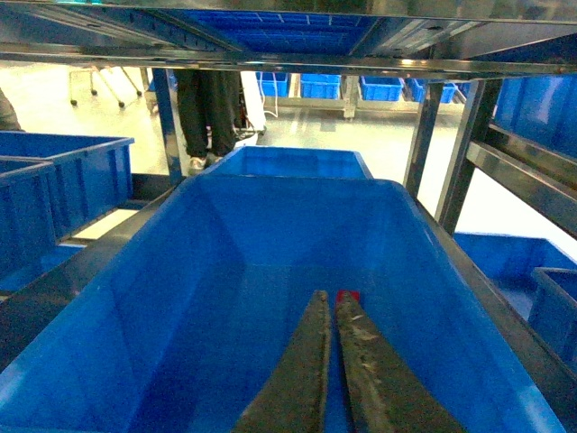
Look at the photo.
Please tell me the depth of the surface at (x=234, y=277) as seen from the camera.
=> 0.60 m.
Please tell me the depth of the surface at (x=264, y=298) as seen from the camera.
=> 0.56 m.
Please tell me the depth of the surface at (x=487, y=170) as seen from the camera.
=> 0.81 m.
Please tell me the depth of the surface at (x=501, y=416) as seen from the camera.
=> 0.23 m.
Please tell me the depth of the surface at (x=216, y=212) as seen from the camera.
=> 0.59 m.
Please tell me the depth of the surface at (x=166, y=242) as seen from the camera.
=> 0.43 m.
